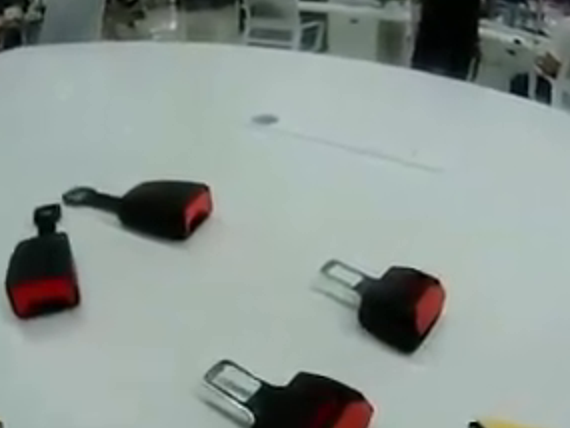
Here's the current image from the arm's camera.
Input: Which is closer to the camera if you compare the point at (x=495, y=283) and the point at (x=165, y=47)?
A: the point at (x=165, y=47) B: the point at (x=495, y=283)
Output: B
Input: I'd like the distance from the camera to the point at (x=183, y=51).
A: 244.6 centimetres B: 54.3 centimetres C: 115.2 centimetres D: 25.6 centimetres
Output: C
Input: Length of the straight line joining the point at (x=159, y=149) and the point at (x=179, y=353)?
A: 57.2 centimetres B: 10.7 centimetres C: 18.7 centimetres D: 32.7 centimetres
Output: D
Input: The point at (x=47, y=101) or the point at (x=179, y=353), which one's closer?
A: the point at (x=47, y=101) B: the point at (x=179, y=353)
Output: B
